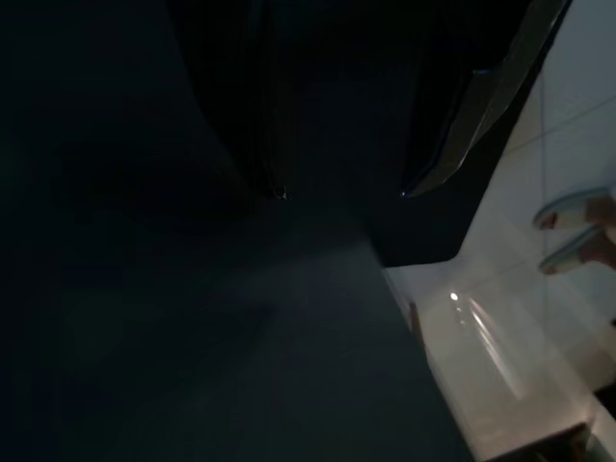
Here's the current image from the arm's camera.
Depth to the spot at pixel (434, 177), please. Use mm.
92
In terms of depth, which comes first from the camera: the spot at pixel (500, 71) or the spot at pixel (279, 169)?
spot at pixel (500, 71)
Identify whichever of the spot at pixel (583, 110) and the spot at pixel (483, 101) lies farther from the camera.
spot at pixel (583, 110)
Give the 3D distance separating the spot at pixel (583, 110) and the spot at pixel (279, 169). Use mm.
1100
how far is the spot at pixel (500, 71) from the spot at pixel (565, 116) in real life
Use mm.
1069
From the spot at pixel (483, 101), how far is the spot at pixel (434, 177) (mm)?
24
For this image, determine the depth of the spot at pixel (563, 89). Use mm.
879
